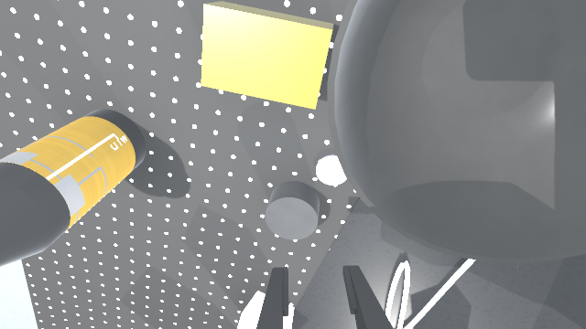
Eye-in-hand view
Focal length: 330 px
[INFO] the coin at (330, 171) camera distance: 9.4 in
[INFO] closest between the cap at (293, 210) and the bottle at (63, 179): the bottle
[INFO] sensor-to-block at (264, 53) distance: 7.0 in
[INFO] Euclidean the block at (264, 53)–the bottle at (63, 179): 5.0 in
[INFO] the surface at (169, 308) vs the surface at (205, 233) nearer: the surface at (205, 233)
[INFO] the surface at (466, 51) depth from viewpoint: 7.4 in
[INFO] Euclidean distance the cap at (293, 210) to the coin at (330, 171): 1.5 in
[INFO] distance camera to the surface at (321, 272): 11.4 in
